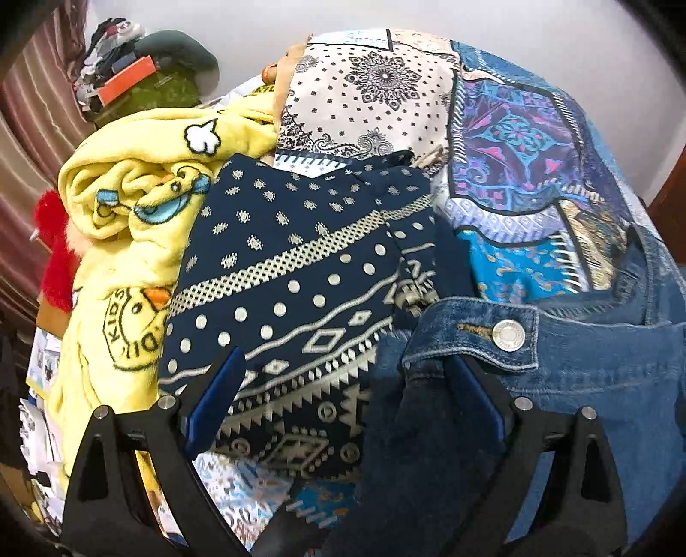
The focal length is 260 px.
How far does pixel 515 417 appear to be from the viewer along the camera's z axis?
0.061 meters

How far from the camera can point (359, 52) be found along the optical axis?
26.8 centimetres

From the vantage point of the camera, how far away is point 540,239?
0.186 m

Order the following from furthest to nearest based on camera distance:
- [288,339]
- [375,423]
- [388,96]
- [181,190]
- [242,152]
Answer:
1. [388,96]
2. [242,152]
3. [181,190]
4. [288,339]
5. [375,423]

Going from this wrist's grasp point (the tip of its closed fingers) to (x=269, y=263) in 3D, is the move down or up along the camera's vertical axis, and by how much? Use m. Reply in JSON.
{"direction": "up", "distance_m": 0.043}

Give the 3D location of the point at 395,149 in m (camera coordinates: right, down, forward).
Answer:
(0.064, -0.155, 0.289)

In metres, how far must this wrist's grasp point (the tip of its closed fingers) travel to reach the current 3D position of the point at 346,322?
0.034

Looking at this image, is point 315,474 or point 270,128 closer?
point 315,474

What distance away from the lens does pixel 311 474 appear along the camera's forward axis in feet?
0.412

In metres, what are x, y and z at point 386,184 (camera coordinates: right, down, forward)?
(0.041, -0.088, 0.239)

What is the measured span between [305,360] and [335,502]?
10.3 centimetres

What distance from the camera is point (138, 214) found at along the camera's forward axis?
16.5cm

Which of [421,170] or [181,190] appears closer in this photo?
[181,190]

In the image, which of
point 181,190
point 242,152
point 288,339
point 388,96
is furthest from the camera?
point 388,96

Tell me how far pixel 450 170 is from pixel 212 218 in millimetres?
247

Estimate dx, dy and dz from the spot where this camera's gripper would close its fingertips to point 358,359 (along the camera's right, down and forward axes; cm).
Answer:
(0.9, 1.6, 2.4)

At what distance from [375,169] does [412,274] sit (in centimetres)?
14.5

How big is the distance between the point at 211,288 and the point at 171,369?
0.197 feet

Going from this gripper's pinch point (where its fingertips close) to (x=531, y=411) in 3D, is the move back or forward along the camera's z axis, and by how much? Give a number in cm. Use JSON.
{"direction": "back", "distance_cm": 7.2}

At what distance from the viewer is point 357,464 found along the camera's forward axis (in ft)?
0.414

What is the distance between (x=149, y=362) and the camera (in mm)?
152

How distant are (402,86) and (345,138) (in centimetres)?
12.1

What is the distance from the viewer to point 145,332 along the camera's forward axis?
0.157 meters

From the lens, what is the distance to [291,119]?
0.863ft

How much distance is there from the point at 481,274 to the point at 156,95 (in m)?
1.370

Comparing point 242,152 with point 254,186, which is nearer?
point 254,186

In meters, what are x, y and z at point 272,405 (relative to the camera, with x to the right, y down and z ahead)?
(-0.042, 0.076, 0.137)
